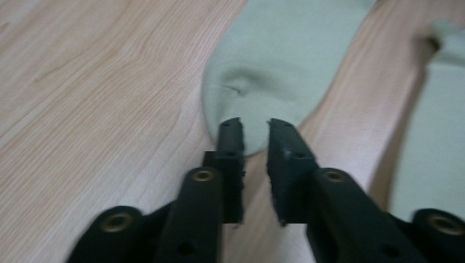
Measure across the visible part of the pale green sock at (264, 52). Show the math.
Real span ≈ 7.5 cm
Edge pixels: (226, 32), (327, 87)
Span in pixels = √((327 − 226)² + (87 − 32)²) = 115 px
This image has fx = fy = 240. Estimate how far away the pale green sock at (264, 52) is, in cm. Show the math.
Distance = focal length × real span / span in pixels = 240 × 7.5 / 115 = 15.7 cm
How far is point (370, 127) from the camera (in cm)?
13.4
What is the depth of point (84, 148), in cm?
13.9
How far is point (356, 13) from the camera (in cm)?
16.1
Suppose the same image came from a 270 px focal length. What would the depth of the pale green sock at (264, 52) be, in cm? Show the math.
Distance = focal length × real span / span in pixels = 270 × 7.5 / 115 = 17.6 cm
